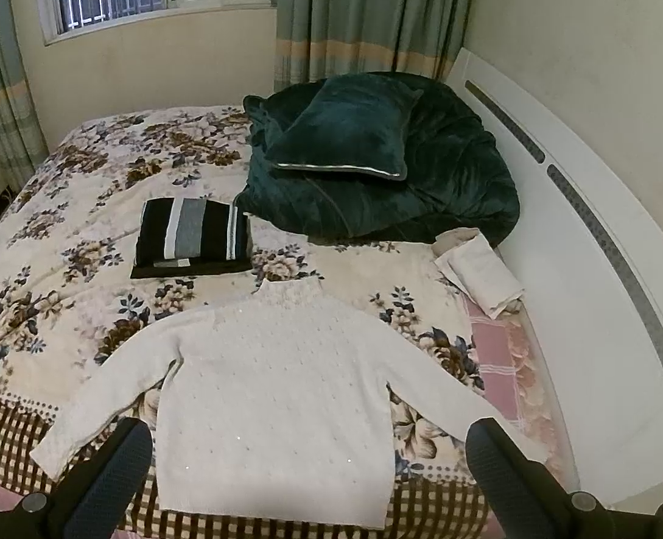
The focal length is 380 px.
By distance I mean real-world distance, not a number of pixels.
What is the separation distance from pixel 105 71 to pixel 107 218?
112.1cm

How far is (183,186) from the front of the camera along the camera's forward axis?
3.619 feet

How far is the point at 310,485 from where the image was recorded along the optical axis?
562 millimetres

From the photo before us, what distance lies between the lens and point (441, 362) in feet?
2.578

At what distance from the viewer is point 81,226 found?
94.5cm

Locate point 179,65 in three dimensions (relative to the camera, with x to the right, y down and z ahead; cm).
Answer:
(-71.7, -103.0, 153.7)

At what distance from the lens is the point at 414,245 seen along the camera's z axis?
1.043m

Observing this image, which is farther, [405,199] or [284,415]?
[405,199]

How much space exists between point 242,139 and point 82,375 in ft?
3.255

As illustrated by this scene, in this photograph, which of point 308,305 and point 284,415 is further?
point 308,305

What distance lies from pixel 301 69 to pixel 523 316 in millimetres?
1391

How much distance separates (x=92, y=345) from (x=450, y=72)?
1751mm

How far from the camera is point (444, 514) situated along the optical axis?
549 mm

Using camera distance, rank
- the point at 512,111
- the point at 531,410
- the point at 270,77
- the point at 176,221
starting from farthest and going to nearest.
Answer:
1. the point at 270,77
2. the point at 512,111
3. the point at 176,221
4. the point at 531,410

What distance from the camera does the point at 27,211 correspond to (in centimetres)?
99.5

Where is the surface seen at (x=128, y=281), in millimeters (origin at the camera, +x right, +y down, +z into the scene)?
(-505, 18, 834)

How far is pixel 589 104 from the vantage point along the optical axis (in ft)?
2.423

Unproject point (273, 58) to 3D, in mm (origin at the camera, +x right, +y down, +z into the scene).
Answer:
(-257, -1019, 1570)

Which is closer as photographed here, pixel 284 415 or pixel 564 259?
pixel 284 415

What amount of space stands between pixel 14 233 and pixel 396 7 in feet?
5.668

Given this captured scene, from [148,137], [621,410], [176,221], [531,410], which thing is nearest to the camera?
[621,410]

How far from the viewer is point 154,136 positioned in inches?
52.25

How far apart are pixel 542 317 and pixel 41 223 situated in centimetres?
152.5
